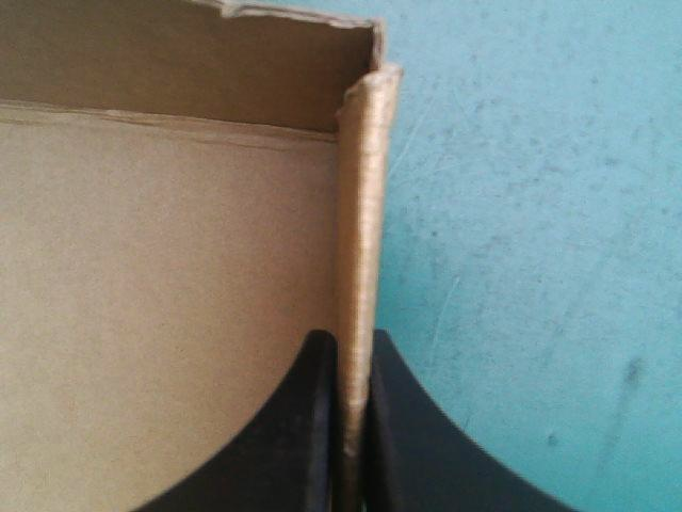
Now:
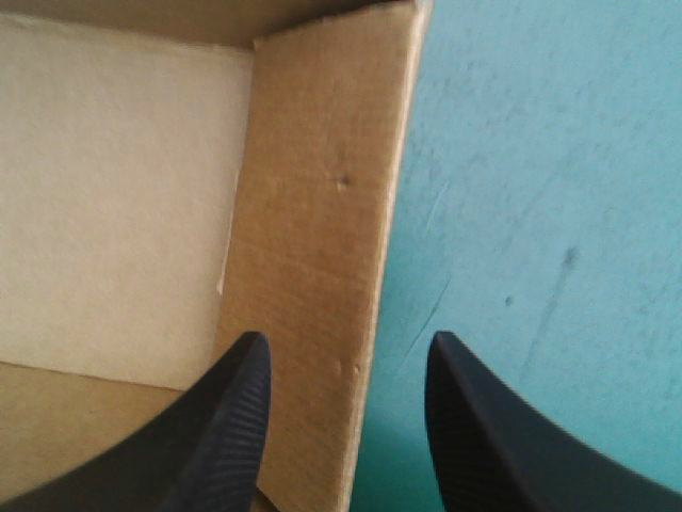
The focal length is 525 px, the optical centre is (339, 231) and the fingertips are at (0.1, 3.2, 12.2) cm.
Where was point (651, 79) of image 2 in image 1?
out of view
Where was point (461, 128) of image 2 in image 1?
[473, 199]
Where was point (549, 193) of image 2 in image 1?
[600, 283]
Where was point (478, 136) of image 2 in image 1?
[497, 208]
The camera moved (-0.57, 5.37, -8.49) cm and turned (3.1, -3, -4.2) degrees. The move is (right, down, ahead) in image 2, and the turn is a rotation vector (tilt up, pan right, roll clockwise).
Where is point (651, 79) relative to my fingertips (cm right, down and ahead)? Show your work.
Same point in image 1: out of view, so can't triangulate
Depth by eye ~ 26.2 cm
Right of the camera ~ 15.4 cm
Down from the camera ~ -7.5 cm
Offset = (right, down, depth) - fingertips = (15.4, -7.5, 26.2) - (0.1, 3.2, 12.2) = (15.3, -10.7, 14.0) cm
Between the fingers? no
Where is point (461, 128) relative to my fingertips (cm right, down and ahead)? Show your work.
Same point in image 1: (473, 199)
Lens distortion: small
With the camera's turn undone = (473, 199) rotated by (-3.1, 3, 4.2) degrees = (503, 238)
Disparity in y = 238 - 128 = 110 px
Pixels from centre = 238 - 231 = 7 px
Depth = (focal length * move down - pixels from centre * move ahead) / disparity = (525 * 5.37 - 7 * (-8.49)) / 110 = (2819.25 - (-59.43)) / 110 = 2878.68 / 110 = 26.2 cm
Right of the camera = (x - centre x) * depth / focal length = (461 - 339) * 26.2 / 525 = 6.1 cm
Down from the camera = (y - centre y) * depth / focal length = (128 - 231) * 26.2 / 525 = -5.1 cm
Offset = (right, down, depth) - fingertips = (6.1, -5.1, 26.2) - (0.1, 3.2, 12.2) = (6.0, -8.3, 14.0) cm
Between the fingers? no
